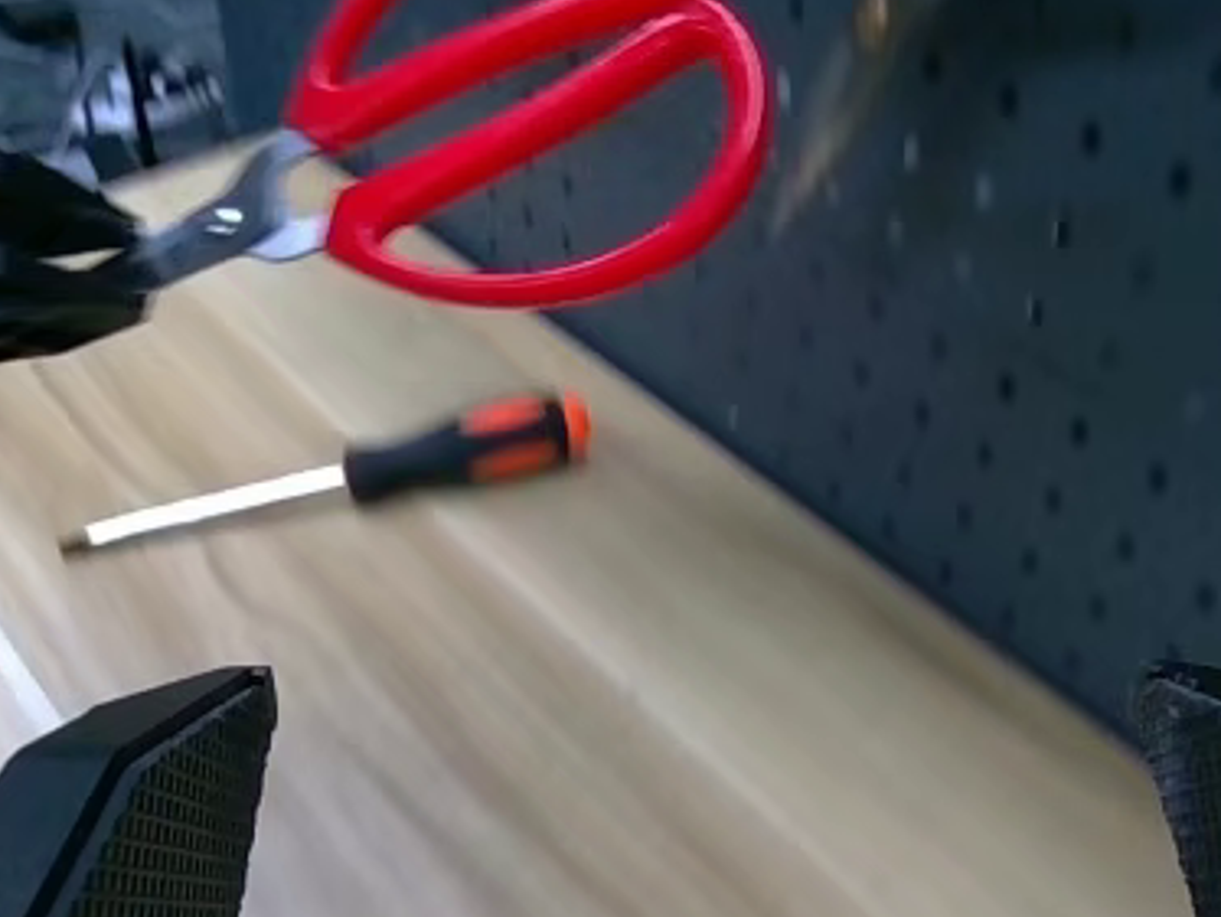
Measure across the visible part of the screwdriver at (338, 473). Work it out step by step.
Actual size ≈ 17.6 cm
Opposite edges: (92, 523), (588, 424)
Size in the image = √((588 − 92)² + (523 − 424)²) = 506 px
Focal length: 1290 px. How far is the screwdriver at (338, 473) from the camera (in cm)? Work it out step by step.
Distance = focal length × actual size / size in the image = 1290 × 17.6 / 506 = 44.9 cm
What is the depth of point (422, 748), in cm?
37.4
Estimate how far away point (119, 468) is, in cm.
45.9
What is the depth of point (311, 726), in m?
0.379
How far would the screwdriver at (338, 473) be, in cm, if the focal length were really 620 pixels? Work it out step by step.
Distance = focal length × actual size / size in the image = 620 × 17.6 / 506 = 21.6 cm
